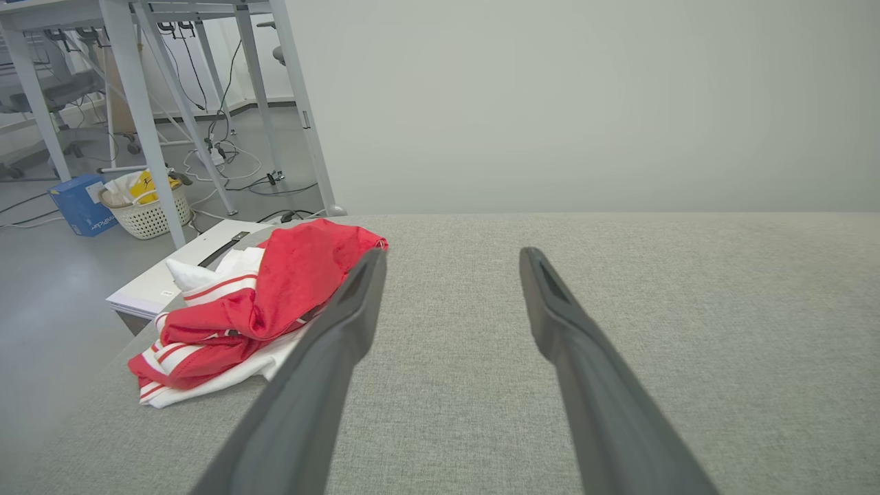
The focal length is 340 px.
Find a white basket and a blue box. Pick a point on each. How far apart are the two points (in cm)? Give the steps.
White basket: pixel (141, 218), depth ≈ 114.4 cm
Blue box: pixel (90, 217), depth ≈ 120.8 cm
Difference in the image plane ≈ 27.2 cm
Depth difference = 120.8 - 114.4 = 6.4 cm
Total distance = √(difference in the image plane² + depth difference²) = √(27.2² + 6.4²) = 27.9 cm
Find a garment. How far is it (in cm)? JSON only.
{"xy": [255, 300], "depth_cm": 24.1}
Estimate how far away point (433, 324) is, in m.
0.294
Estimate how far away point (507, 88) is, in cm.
58.1
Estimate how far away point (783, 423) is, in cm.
20.5
